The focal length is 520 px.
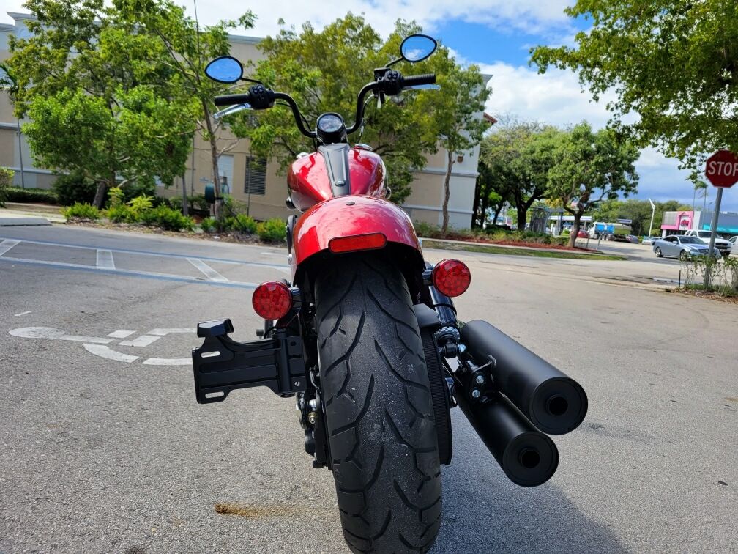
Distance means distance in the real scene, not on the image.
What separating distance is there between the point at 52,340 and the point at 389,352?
3983mm

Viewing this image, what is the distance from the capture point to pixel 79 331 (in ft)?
15.8

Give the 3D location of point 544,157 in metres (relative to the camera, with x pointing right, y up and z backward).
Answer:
(13.13, 8.96, -38.69)

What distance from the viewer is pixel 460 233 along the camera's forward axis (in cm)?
3353

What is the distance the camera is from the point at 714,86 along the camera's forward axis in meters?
10.7

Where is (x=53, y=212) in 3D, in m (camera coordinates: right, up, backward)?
(-13.41, 2.75, -21.92)

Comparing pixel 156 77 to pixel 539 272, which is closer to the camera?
pixel 539 272

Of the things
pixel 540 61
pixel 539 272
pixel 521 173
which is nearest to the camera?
pixel 540 61

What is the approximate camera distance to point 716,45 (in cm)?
951

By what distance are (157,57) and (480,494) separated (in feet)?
57.7

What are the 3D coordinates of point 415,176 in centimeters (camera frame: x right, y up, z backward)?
(322, 697, -3578)

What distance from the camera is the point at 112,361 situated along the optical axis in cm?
414

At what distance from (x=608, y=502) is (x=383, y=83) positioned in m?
2.75

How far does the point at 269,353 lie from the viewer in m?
2.08

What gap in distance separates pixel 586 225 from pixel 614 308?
7232cm

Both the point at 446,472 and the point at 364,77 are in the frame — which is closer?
the point at 446,472

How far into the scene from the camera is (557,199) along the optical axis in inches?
1508

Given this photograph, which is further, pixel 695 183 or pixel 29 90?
pixel 29 90

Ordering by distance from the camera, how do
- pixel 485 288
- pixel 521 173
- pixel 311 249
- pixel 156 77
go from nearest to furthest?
pixel 311 249 < pixel 485 288 < pixel 156 77 < pixel 521 173

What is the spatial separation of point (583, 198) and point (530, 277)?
79.9ft

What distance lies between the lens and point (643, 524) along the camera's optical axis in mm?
2420

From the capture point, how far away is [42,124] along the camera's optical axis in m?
17.9

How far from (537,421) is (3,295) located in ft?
20.4
